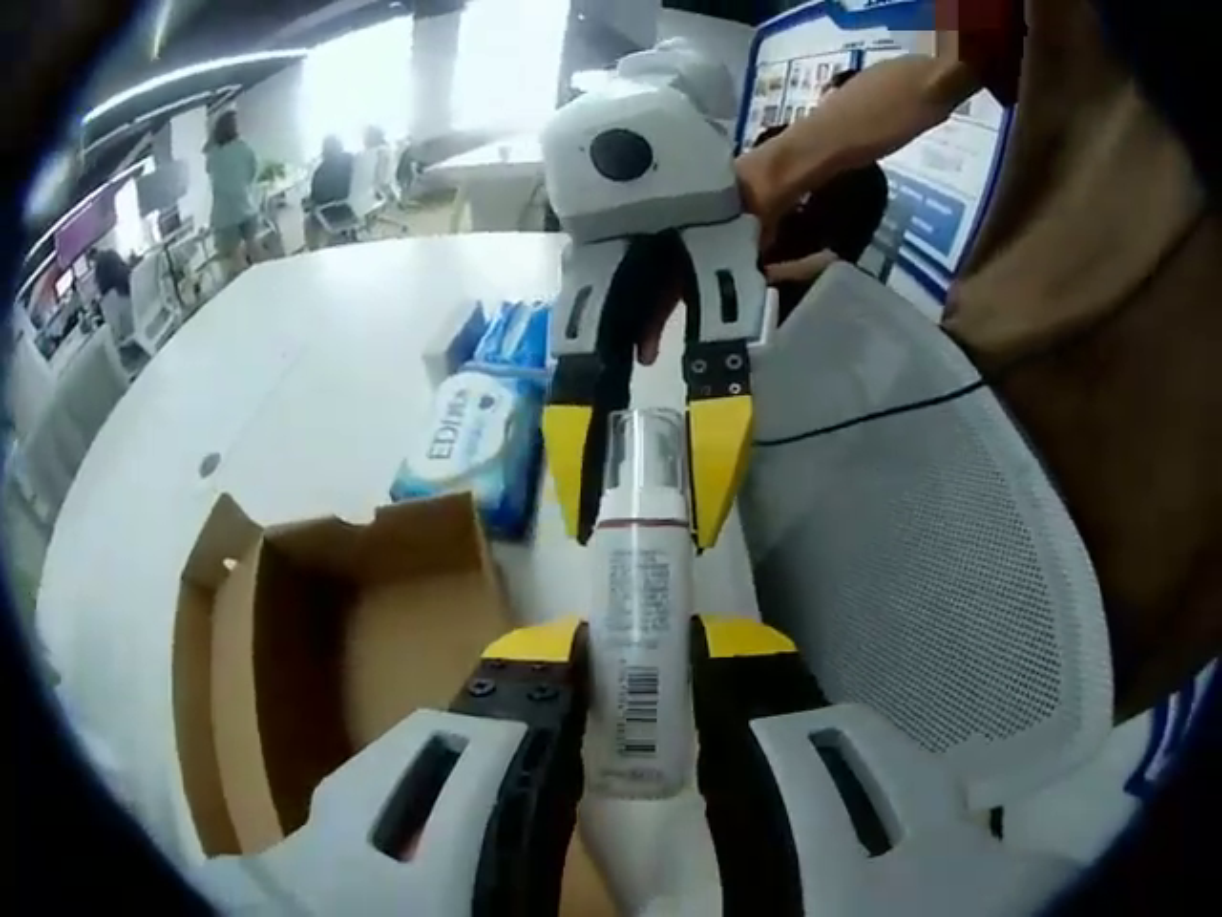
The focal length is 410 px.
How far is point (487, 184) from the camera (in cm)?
190.8
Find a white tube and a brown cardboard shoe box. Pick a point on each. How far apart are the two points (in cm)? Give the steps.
White tube: pixel (638, 734), depth ≈ 8.3 cm
Brown cardboard shoe box: pixel (319, 629), depth ≈ 20.0 cm
Difference in the image plane ≈ 22.7 cm
Depth difference = 20.0 - 8.3 = 11.7 cm
Distance = √(difference in the image plane² + depth difference²) = √(22.7² + 11.7²) = 25.5 cm
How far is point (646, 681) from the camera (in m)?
0.09
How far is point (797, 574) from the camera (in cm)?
30.3
